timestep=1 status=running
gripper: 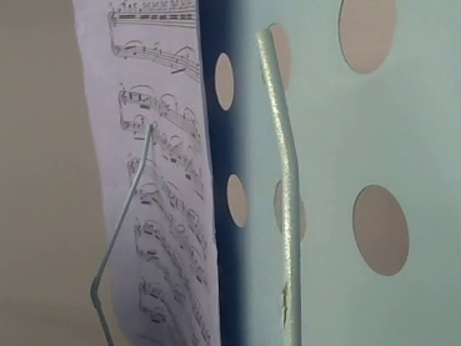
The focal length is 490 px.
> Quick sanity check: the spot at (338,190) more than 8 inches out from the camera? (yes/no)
No
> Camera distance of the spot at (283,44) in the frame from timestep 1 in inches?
5.3 inches
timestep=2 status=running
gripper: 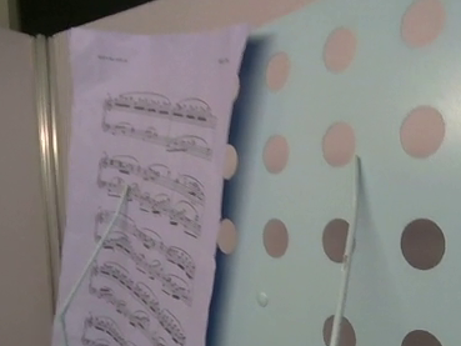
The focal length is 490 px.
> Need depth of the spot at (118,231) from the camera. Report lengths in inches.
15.4 inches
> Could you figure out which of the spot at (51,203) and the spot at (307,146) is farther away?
The spot at (51,203)
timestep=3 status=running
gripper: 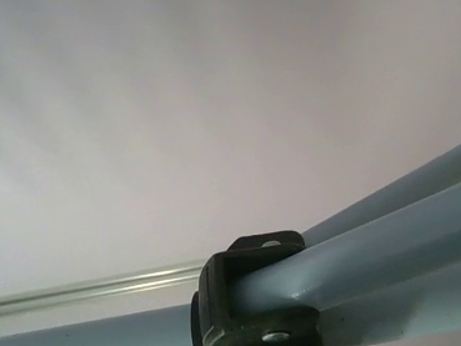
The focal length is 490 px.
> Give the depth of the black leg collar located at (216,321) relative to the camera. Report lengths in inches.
3.7 inches
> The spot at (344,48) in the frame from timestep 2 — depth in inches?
8.4 inches
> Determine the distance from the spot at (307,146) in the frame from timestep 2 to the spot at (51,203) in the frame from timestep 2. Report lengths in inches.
32.6 inches
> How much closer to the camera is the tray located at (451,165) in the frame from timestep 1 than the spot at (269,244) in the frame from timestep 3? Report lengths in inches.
0.9 inches
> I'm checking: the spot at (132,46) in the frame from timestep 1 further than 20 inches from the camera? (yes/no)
No
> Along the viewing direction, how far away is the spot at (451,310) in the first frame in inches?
3.4 inches
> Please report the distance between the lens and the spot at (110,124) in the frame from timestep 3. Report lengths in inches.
22.4 inches
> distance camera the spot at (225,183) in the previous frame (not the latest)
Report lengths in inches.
11.0 inches
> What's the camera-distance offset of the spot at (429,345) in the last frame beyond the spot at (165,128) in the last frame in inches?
6.8 inches
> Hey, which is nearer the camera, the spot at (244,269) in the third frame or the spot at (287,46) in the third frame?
The spot at (244,269) in the third frame
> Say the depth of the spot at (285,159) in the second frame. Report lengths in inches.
9.4 inches
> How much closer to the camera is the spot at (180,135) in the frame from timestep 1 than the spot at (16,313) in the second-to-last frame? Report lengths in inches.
26.8 inches
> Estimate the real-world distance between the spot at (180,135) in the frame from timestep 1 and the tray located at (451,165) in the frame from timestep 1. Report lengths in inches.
6.4 inches
